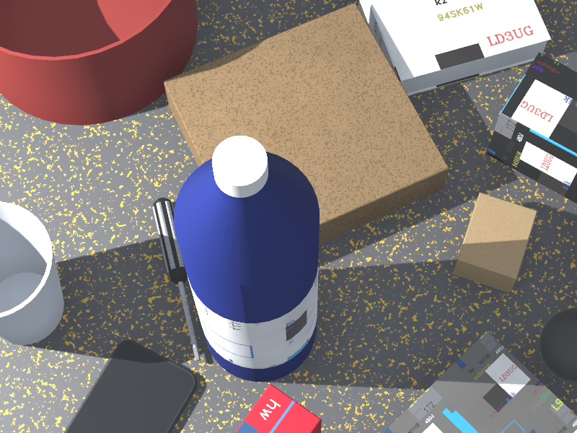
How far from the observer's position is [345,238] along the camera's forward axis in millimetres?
941

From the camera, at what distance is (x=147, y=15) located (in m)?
1.018

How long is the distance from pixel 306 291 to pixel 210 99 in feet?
0.819

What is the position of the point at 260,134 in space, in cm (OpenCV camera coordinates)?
(-2.3, -6.5, 92.9)

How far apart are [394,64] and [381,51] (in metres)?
0.018

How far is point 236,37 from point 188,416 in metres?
0.334

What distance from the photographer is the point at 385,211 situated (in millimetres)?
939

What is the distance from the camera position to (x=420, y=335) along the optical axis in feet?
2.983

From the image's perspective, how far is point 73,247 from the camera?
94.1 cm

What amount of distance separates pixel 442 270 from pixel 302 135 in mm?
155

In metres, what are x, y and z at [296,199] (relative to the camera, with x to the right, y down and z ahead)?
(0.005, -0.010, 0.674)

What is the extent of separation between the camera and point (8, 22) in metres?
1.017

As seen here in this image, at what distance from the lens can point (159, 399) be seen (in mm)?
885

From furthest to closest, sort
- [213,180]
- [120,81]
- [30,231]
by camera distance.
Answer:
[120,81] > [30,231] > [213,180]

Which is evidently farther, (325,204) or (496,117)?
(496,117)

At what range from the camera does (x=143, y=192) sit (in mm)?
959

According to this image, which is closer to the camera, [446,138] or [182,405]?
[182,405]
